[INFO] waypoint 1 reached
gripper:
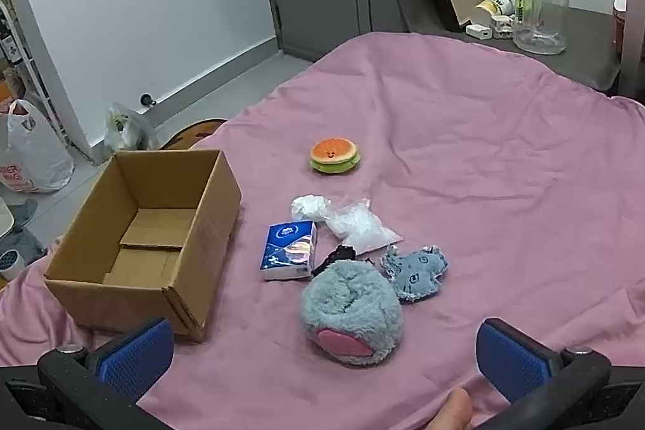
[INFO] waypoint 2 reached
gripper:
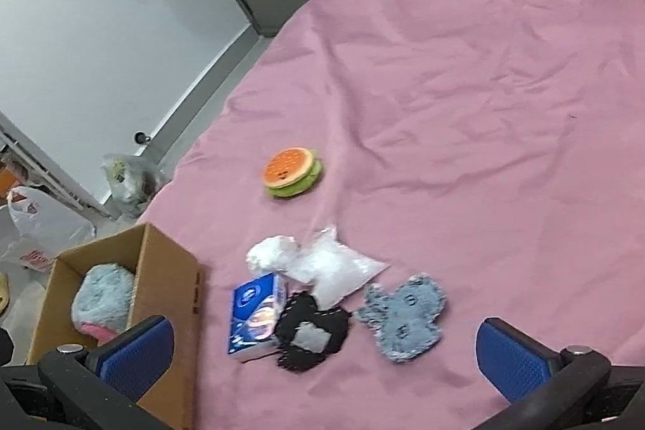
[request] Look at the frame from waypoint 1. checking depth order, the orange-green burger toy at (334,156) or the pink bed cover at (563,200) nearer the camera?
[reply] That would be the pink bed cover.
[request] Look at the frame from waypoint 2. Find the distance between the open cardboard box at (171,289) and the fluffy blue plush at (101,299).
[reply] approx 83 mm
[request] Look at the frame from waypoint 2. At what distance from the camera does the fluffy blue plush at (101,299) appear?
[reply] Roughly 427 mm.
